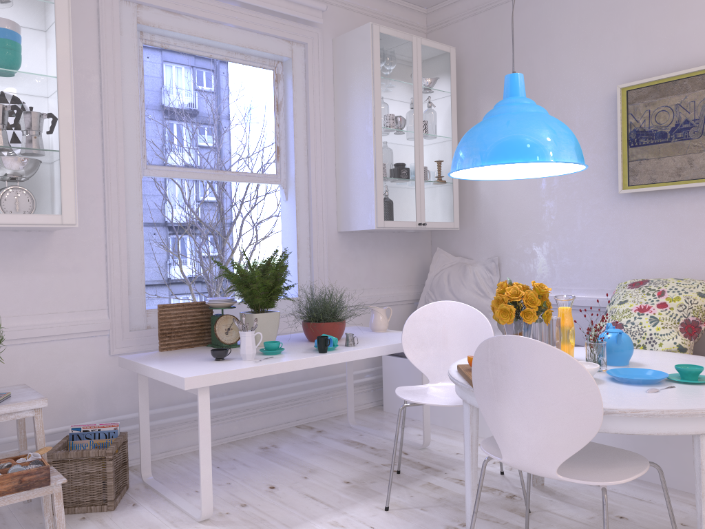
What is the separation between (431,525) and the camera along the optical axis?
2429 mm

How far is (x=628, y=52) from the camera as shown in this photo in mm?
3565

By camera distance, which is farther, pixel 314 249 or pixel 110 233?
pixel 314 249

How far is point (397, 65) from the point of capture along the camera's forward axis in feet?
13.1

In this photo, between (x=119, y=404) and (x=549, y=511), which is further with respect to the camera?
(x=119, y=404)

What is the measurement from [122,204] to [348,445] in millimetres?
1814

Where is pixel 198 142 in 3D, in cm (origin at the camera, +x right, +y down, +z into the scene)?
(-93, -74, 368)

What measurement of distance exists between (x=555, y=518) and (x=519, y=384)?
104 cm

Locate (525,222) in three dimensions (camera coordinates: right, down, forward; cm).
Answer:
(117, -29, 414)

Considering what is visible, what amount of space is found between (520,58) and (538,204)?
3.28ft

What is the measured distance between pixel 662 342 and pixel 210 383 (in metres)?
2.16

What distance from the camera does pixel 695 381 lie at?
2.00 m

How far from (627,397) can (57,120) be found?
2497 millimetres

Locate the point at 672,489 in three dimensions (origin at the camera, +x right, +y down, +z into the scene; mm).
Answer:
(1427, 1003, 2724)

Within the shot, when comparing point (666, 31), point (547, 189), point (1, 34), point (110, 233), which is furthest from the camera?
point (547, 189)

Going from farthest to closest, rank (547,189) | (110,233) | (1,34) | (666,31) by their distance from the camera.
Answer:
(547,189) → (666,31) → (110,233) → (1,34)

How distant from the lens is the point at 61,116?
2.68 m

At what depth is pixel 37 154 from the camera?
2.61 m

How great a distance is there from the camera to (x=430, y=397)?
274cm

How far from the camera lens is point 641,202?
3.54 metres

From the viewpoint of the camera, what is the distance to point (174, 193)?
6.94 meters

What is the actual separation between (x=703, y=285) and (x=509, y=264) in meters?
1.33
